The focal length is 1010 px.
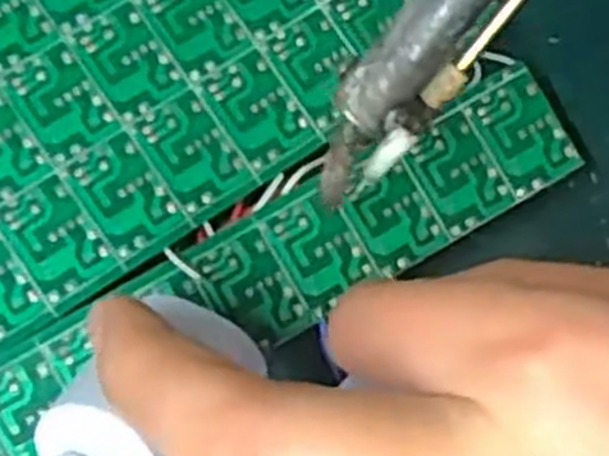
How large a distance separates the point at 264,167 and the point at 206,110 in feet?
0.07

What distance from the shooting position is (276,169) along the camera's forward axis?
0.25 meters

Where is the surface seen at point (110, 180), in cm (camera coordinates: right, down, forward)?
(-4.6, -1.1, 24.6)

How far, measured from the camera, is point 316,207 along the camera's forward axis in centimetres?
24.2

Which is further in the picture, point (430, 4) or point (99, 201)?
point (99, 201)

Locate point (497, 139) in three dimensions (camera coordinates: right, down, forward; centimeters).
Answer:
(4.7, -2.2, 24.4)

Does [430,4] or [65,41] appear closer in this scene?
[430,4]

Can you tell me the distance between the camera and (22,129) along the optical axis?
24.9 centimetres

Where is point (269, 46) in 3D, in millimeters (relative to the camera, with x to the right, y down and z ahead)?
(-8, -45, 255)

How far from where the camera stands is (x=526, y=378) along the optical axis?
15.4cm

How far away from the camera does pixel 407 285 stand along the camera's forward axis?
18.5 centimetres

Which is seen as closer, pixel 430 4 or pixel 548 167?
pixel 430 4

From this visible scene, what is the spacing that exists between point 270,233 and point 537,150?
6.8 cm

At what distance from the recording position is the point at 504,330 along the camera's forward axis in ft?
0.53

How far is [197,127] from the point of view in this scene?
250mm

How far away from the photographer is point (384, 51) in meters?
0.20

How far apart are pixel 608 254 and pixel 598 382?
0.11 meters

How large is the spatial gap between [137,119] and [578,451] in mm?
142

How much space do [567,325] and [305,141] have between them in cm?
10.7

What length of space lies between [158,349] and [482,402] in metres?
0.06

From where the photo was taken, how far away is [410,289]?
185 mm
